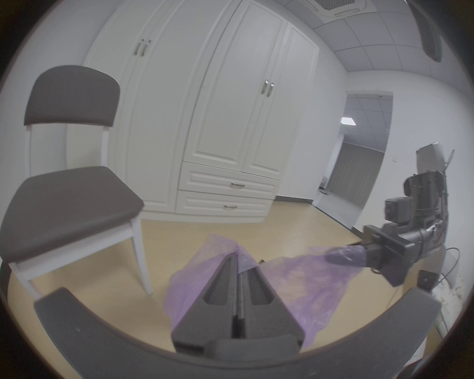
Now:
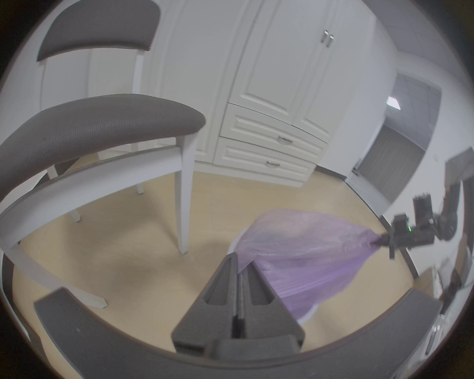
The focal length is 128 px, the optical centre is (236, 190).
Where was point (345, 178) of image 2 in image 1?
[311, 201]
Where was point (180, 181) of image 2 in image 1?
[134, 243]
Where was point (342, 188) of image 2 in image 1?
[310, 211]
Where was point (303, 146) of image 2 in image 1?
[256, 187]
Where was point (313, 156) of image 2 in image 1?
[267, 193]
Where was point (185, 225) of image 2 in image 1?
[145, 271]
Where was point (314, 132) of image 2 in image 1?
[264, 173]
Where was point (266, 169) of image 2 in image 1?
[225, 212]
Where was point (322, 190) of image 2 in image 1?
[286, 220]
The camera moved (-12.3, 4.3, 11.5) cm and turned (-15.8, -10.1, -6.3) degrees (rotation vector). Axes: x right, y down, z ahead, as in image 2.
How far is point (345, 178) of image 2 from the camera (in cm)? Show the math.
In image 1: (311, 201)
Lens distortion: too large to triangulate
Depth ≈ 198.2 cm
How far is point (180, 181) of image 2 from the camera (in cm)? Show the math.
In image 1: (134, 243)
Lens distortion: too large to triangulate
Depth ≈ 21.7 cm
